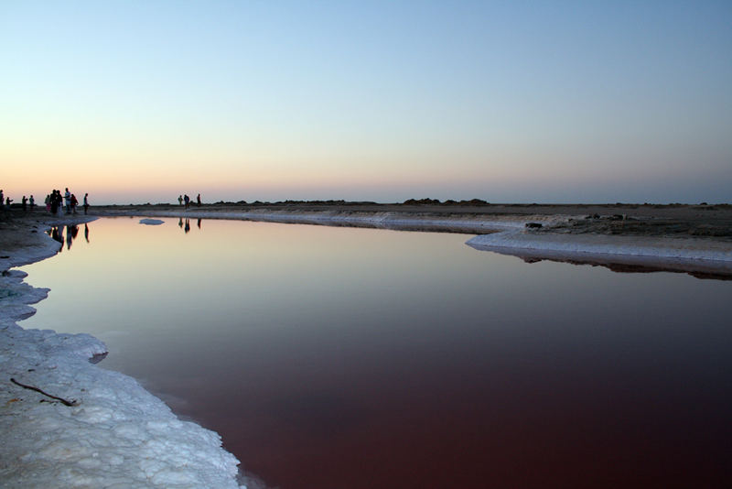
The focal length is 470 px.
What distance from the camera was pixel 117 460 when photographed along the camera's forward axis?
15.4ft

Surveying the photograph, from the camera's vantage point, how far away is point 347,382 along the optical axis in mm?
7516

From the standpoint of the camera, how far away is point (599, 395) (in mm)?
7188

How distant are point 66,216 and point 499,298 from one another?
63.6 meters

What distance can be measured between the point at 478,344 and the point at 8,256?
20145 mm

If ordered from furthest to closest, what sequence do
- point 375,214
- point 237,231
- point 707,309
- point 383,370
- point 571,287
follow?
point 375,214 > point 237,231 > point 571,287 > point 707,309 > point 383,370

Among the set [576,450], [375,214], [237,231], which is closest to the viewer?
[576,450]

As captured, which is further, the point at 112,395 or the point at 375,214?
the point at 375,214

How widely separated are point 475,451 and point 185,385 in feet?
14.6

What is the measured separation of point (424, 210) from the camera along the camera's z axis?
255ft

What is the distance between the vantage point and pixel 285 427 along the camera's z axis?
19.8ft

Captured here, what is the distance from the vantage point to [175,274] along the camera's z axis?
18453 mm

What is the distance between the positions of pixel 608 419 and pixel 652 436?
549 mm

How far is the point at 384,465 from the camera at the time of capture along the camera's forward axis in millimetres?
5266

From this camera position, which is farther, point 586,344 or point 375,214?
point 375,214

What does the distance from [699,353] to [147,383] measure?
10.0m

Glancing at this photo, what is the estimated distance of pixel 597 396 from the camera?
23.5 feet

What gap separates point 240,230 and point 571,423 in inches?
1685

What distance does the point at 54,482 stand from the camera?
4.17 meters

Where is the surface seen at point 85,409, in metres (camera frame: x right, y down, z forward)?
(-3.36, 1.98, 5.66)

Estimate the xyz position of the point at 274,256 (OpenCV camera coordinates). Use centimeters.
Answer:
(-466, 63, 2419)

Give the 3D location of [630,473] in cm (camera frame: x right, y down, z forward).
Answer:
(288, 249, 513)

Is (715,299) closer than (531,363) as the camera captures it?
No
